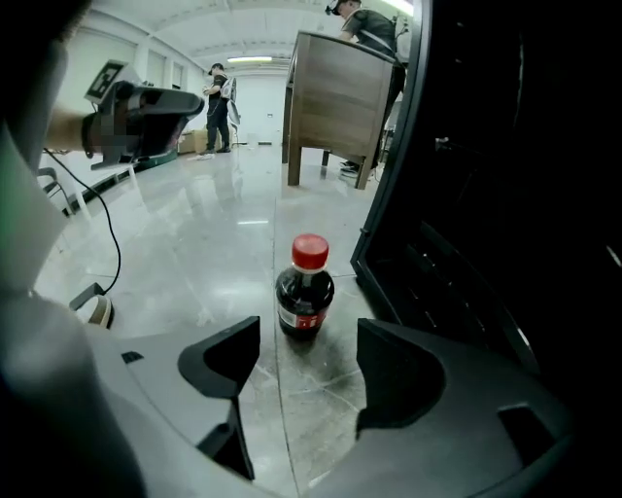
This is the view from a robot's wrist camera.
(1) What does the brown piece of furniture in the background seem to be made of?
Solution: Wood
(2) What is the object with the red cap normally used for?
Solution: It is used to hold a drink.
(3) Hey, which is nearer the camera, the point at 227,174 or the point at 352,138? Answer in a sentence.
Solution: From the camera's viewpoint, the closer of the point at 227,174 and the point at 352,138 is the point at 352,138.
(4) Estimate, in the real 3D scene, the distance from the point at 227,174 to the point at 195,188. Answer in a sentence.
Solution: Measured point to point, the point at 227,174 and the point at 195,188 are 30.0 centimetres apart.
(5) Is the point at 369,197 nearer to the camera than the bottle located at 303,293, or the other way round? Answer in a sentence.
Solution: Between the bottle located at 303,293 and the point at 369,197, the one more in the foreground is the bottle located at 303,293.
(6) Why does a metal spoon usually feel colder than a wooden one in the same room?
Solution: Metal conducts heat away from your hand faster than wood does.
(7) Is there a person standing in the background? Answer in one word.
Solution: Yes
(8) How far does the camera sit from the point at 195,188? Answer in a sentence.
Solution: The point at 195,188 has a depth from the camera of 64.6 centimetres.
